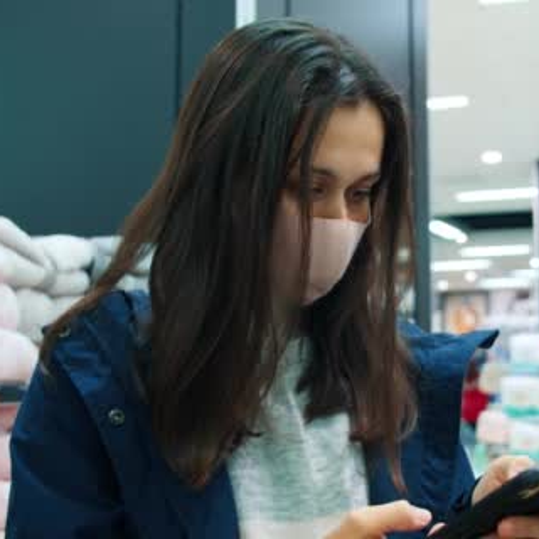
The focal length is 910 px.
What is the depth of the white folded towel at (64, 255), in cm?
172.5
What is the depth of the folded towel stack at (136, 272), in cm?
180.0
